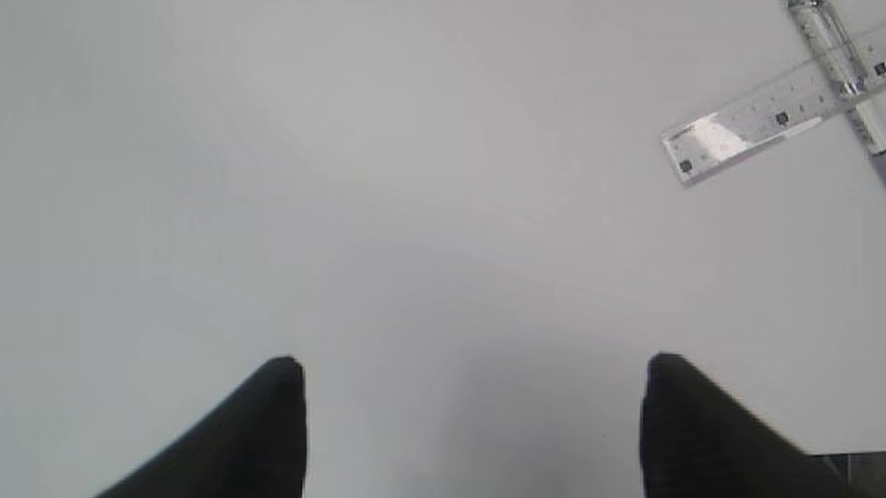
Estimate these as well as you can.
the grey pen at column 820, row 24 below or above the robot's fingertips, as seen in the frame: above
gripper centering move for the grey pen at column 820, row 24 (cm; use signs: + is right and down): [16.6, -3.3]
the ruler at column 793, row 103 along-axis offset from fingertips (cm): 24.8
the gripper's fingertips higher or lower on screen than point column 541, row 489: higher
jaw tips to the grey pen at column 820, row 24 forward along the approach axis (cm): 25.7
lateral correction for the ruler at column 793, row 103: right
